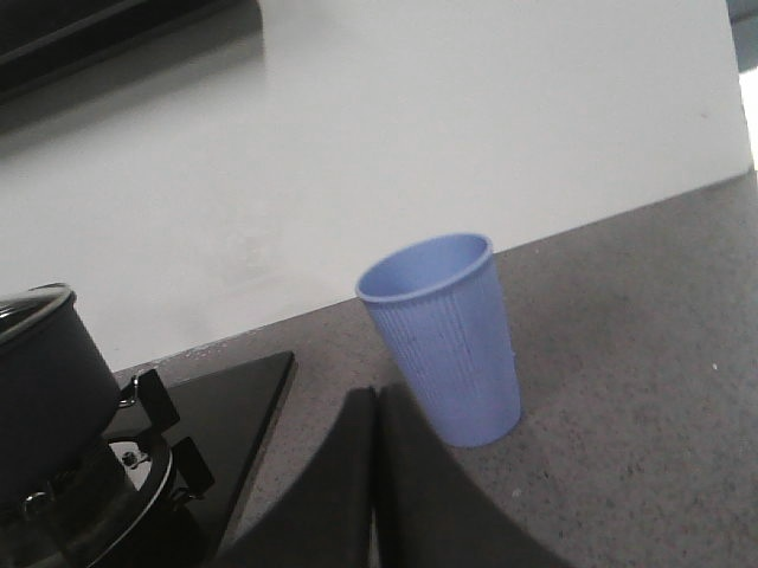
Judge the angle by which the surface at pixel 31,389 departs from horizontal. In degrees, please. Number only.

90

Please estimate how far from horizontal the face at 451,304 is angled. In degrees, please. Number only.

85

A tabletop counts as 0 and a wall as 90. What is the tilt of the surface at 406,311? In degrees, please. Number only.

84

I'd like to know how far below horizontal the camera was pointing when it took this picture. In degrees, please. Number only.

21

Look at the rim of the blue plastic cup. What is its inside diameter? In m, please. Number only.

0.076

